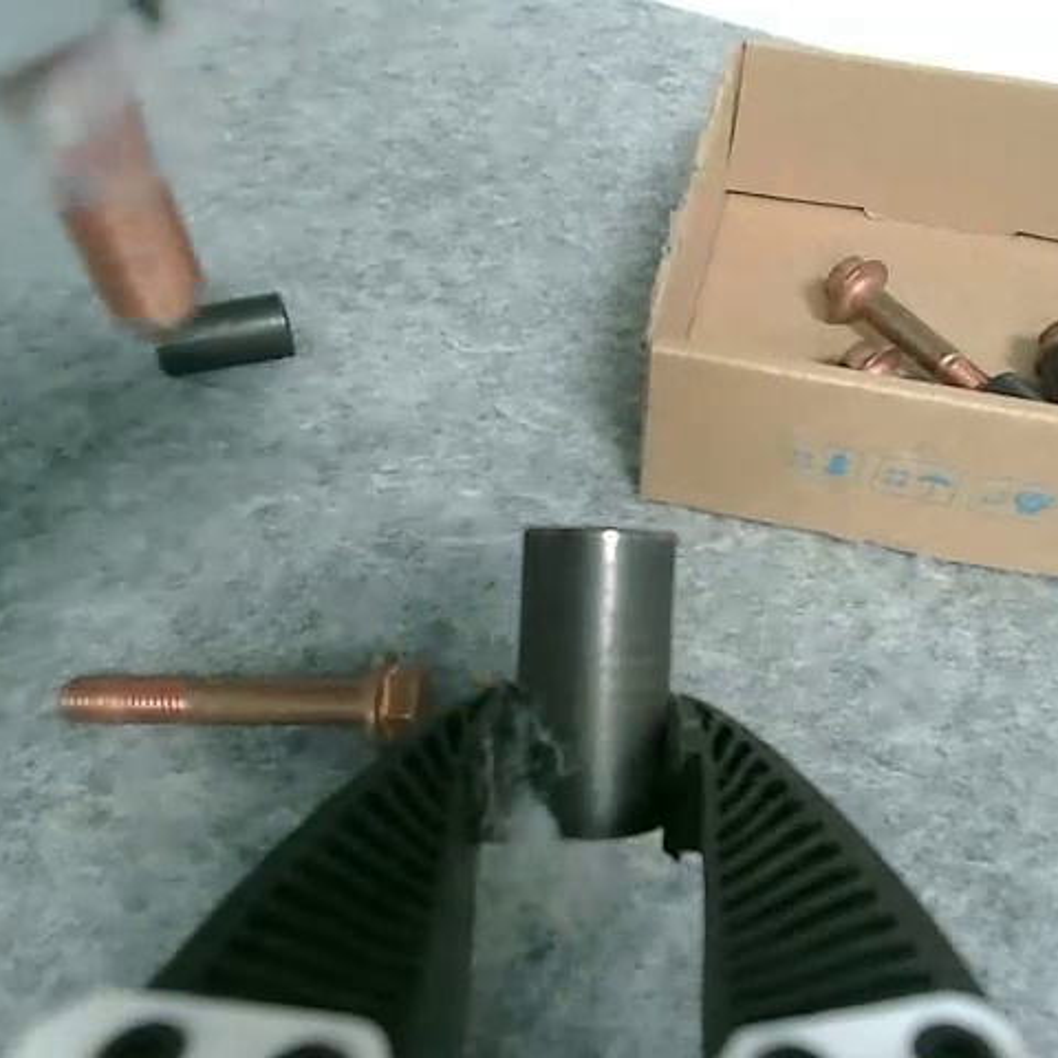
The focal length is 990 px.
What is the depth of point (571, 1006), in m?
0.171
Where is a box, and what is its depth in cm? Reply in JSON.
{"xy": [970, 472], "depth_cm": 21.9}
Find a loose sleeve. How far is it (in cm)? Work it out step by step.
Pixel: (228, 336)
Edges: (217, 300), (228, 366)
Apparent span = √((228 − 217)² + (366 − 300)²) = 67 px
True span ≈ 1.8 cm
Distance from the camera = focal length × true span / apparent span = 990 × 1.8 / 67 = 26.6 cm
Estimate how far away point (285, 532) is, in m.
0.235
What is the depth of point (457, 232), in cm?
31.9
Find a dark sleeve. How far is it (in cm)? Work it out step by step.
Pixel: (600, 673)
Edges: (588, 839), (599, 528)
Apparent span = √((599 − 588)² + (839 − 528)²) = 311 px
True span ≈ 3.8 cm
Distance from the camera = focal length × true span / apparent span = 990 × 3.8 / 311 = 12.1 cm
